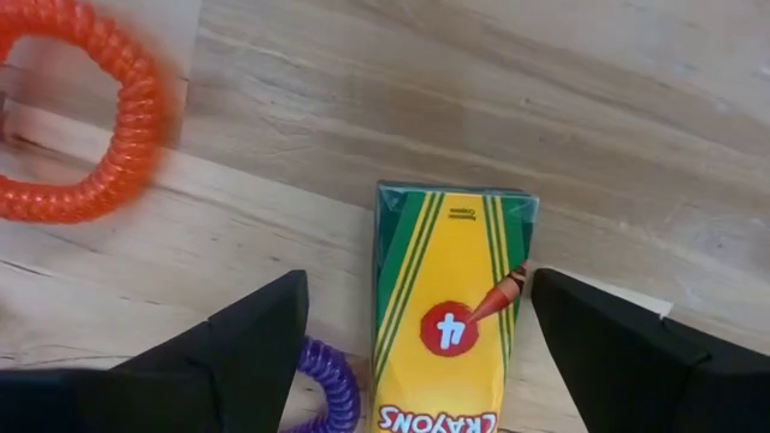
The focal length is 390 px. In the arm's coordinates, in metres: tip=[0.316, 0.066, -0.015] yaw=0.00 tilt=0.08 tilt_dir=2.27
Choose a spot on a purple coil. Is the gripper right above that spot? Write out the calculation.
Purple coil: at (325, 366)
Spot straight below the gripper: (430, 283)
Error right in the image ≈ -0.029 m
Error up in the image ≈ -0.023 m
Image right, in the arm's axes = (cos(yaw), sin(yaw)) = (cos(0.00), sin(0.00)) = (1.000, 0.000)
Image up, in the arm's axes = (-sin(yaw), cos(yaw)) = (0.000, 1.000)
Move = error right × image right + error up × image up = -0.029 × (1.000, 0.000) + (-0.023) × (0.000, 1.000) = (-0.029, -0.023) m
Goal = tip + move = (0.316, 0.066) + (-0.029, -0.023) = (0.287, 0.043) m
Length of the move = √((-0.029)² + (-0.023)²) = 0.037 m
Lined up (within 0.02 m)? 0.037 ≥ 0.02, so no
